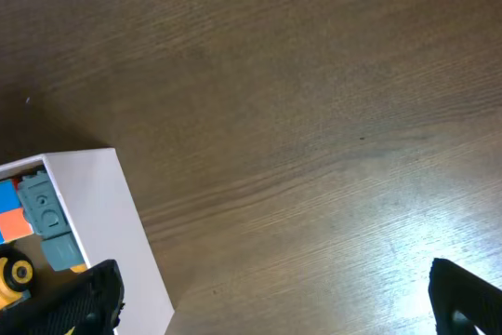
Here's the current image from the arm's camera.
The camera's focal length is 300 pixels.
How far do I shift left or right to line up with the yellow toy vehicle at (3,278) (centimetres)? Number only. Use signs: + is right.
-24.3
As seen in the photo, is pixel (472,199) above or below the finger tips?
above
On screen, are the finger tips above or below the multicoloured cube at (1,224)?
below
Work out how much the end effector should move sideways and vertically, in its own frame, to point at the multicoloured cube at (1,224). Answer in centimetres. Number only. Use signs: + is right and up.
-22.6, -7.9
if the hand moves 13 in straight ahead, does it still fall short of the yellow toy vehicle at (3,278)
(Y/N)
N
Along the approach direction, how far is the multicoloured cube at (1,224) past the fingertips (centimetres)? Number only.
13.6
